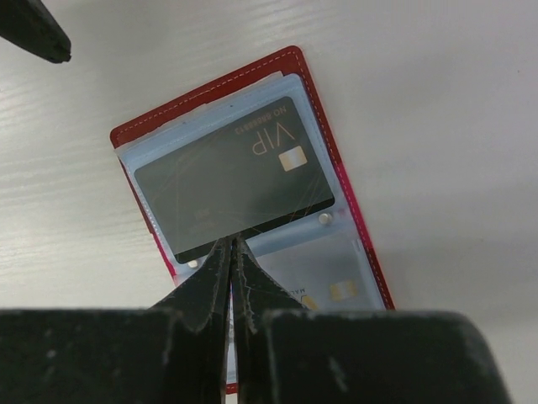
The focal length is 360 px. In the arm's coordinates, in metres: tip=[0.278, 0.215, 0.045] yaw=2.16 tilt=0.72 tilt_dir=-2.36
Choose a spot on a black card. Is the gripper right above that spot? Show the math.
Black card: pixel (239, 181)
Spot straight below the gripper: (241, 226)
Offset right in the picture: about -0.001 m
Offset up in the picture: about 0.022 m
Picture right, in the arm's axes = (cos(yaw), sin(yaw)) = (cos(2.16), sin(2.16)) = (-0.556, 0.831)
Picture up, in the arm's axes = (-sin(yaw), cos(yaw)) = (-0.831, -0.556)
Move = offset right * picture right + offset up * picture up = -0.001 * (-0.556, 0.831) + 0.022 * (-0.831, -0.556) = (-0.018, -0.013) m
Target = tip + move = (0.278, 0.215) + (-0.018, -0.013) = (0.260, 0.202) m
Distance to move = sqrt((-0.018)^2 + (-0.013)^2) = 0.022 m
Lined up (within 0.02 m)? 0.022 >= 0.02, so no
